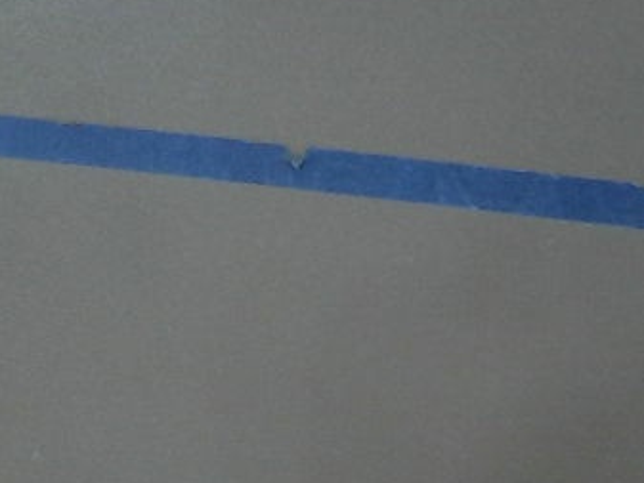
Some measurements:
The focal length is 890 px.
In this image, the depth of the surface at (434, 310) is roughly 7.8 inches.
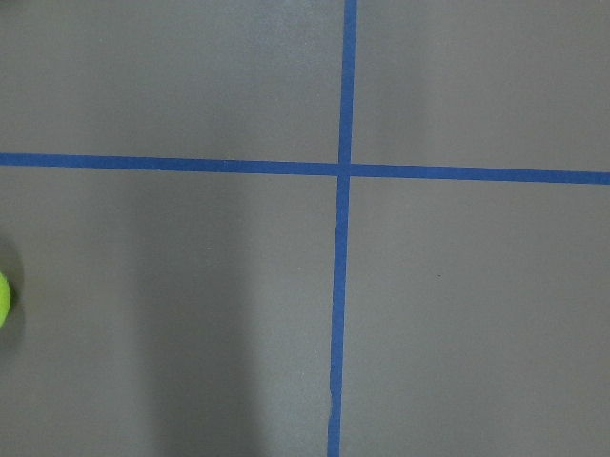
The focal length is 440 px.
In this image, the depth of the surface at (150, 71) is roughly 13.8 inches.
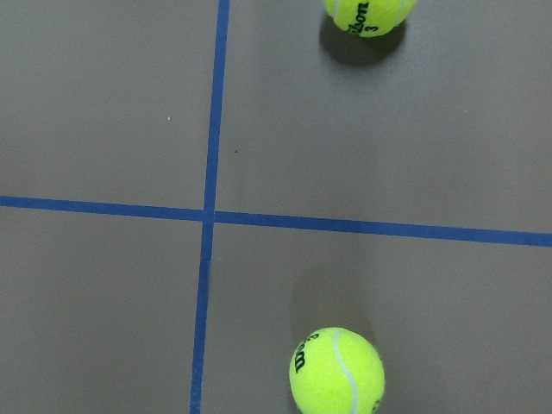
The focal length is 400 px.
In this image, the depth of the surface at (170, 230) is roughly 13.9 inches.
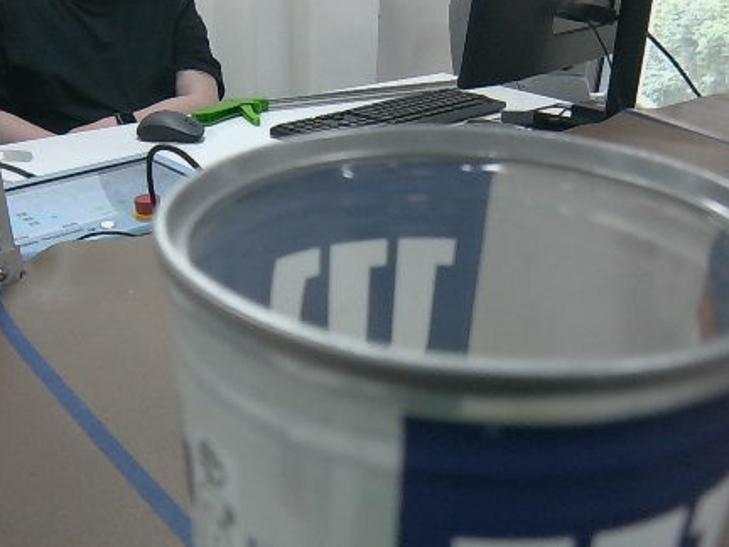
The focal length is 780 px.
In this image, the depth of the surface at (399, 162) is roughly 7.2 inches.
